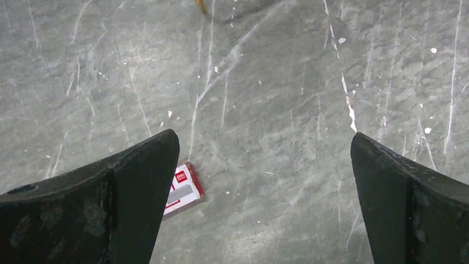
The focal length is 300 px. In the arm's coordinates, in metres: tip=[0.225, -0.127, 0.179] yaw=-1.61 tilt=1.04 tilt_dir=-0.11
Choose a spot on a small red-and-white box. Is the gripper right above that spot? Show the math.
Small red-and-white box: pixel (186, 191)
Where the gripper would land: (251, 139)
Error right in the image ≈ -0.063 m
Error up in the image ≈ -0.052 m
Image right, in the arm's axes = (cos(yaw), sin(yaw)) = (cos(-1.61), sin(-1.61)) = (-0.039, -0.999)
Image up, in the arm's axes = (-sin(yaw), cos(yaw)) = (0.999, -0.039)
Move = error right × image right + error up × image up = -0.063 × (-0.039, -0.999) + (-0.052) × (0.999, -0.039) = (-0.049, 0.065) m
Goal = tip + move = (0.225, -0.127) + (-0.049, 0.065) = (0.176, -0.062) m
Length of the move = √((-0.049)² + 0.065²) = 0.081 m
Lined up (within 0.02 m)? 0.081 ≥ 0.02, so no
